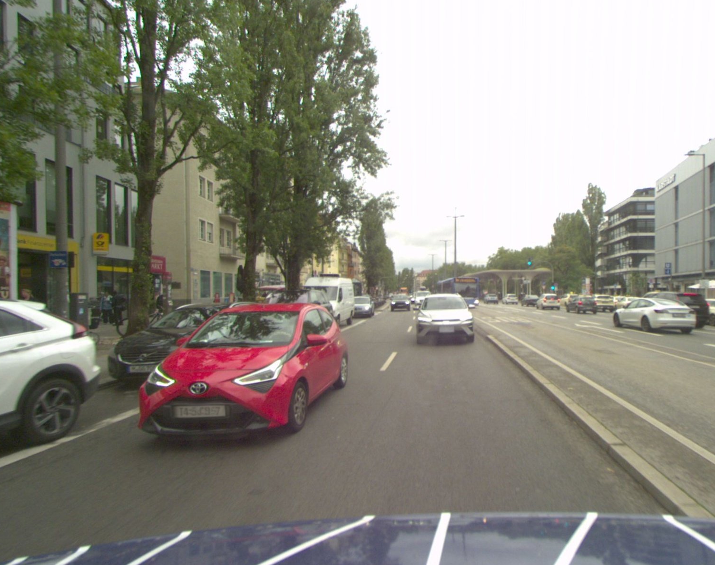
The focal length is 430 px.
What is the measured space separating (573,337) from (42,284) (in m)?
23.3

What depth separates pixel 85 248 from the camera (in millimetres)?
25538

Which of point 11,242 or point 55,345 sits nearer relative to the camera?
point 55,345

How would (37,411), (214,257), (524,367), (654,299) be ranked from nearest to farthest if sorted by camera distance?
(37,411)
(524,367)
(654,299)
(214,257)

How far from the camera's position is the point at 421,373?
894 centimetres

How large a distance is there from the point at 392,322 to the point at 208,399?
20211 millimetres

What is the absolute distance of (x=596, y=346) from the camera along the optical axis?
1046 cm

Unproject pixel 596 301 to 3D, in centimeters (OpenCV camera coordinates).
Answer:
(1914, 150, 3133)

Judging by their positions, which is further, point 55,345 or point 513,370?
point 513,370

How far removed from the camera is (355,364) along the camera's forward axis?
1068 centimetres

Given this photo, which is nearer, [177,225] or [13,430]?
[13,430]

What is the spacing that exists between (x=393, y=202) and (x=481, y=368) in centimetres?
2202

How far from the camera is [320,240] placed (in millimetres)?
29214

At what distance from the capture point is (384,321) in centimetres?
2583

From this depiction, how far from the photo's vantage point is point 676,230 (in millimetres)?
56740

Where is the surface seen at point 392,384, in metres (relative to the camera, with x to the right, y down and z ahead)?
(0.74, 1.92, 8.09)

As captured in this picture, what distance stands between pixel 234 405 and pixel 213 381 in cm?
37

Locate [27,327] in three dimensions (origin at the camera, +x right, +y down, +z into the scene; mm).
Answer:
(-3520, 522, 5686)

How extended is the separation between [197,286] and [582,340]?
35.5 meters

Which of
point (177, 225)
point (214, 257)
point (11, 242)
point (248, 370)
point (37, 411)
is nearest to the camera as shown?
point (248, 370)

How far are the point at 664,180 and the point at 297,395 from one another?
76.5 m

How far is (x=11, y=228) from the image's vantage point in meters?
13.3

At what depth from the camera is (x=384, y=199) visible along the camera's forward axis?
29072mm
